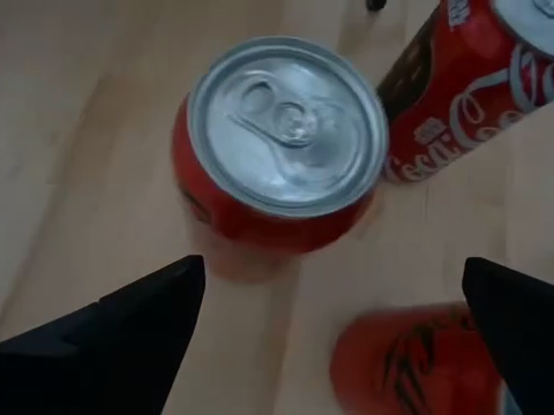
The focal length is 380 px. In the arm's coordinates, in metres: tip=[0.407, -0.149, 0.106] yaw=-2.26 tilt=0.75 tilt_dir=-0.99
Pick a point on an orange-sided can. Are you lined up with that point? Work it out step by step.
Orange-sided can: pixel (412, 368)
Going straight down, the gripper lands at: (271, 311)
Error right in the image ≈ 0.032 m
Error up in the image ≈ -0.027 m
Image right, in the arm's axes = (cos(yaw), sin(yaw)) = (cos(-2.26), sin(-2.26)) = (-0.636, -0.772)
Image up, in the arm's axes = (-sin(yaw), cos(yaw)) = (0.772, -0.636)
Move = error right × image right + error up × image up = 0.032 × (-0.636, -0.772) + (-0.027) × (0.772, -0.636) = (-0.041, -0.008) m
Target = tip + move = (0.407, -0.149) + (-0.041, -0.008) = (0.366, -0.157) m
Distance to move = √((-0.041)² + (-0.008)²) = 0.042 m
Lined up (within 0.02 m)? 0.042 ≥ 0.02, so no
